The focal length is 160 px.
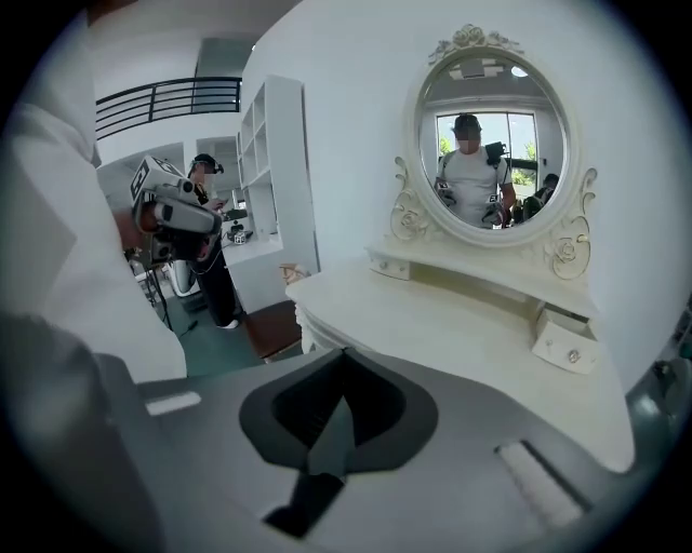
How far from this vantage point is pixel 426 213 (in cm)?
51.7

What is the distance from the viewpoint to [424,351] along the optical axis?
285 millimetres

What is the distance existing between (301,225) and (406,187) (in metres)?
0.755

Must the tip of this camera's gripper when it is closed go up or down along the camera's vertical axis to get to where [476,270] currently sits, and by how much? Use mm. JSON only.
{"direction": "up", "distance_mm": 60}

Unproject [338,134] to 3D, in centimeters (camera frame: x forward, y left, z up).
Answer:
(69.3, 4.4, 71.8)

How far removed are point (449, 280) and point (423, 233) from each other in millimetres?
190

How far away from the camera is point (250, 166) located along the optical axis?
121.7 cm

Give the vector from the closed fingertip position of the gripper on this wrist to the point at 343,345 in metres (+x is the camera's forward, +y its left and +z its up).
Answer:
(0.267, 0.003, -0.120)

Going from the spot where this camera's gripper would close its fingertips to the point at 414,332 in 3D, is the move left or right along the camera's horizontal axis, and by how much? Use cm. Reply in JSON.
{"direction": "right", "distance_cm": 15.6}

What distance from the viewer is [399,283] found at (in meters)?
0.531

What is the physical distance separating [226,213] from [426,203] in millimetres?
2317

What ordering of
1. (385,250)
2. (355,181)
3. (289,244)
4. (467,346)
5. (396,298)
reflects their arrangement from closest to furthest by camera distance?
1. (467,346)
2. (396,298)
3. (385,250)
4. (355,181)
5. (289,244)

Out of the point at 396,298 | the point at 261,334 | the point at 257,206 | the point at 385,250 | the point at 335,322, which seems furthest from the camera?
the point at 257,206

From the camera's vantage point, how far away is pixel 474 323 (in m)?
0.329

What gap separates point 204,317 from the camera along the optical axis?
1548 mm

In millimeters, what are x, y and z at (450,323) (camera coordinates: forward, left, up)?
(343, -245, -120)

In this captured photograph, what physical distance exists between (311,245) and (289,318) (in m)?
0.540

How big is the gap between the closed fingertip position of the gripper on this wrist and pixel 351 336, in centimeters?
25.0

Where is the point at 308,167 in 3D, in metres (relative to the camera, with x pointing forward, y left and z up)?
(0.971, 0.260, 0.709)

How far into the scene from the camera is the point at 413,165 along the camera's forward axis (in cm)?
47.7

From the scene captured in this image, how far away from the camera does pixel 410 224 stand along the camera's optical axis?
1.832 feet

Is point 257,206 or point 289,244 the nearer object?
point 289,244

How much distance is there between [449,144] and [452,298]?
49.5cm

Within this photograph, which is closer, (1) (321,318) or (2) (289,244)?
(1) (321,318)

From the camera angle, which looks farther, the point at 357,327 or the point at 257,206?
the point at 257,206

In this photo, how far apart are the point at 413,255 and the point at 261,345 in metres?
0.824

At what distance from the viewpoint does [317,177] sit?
0.944 meters
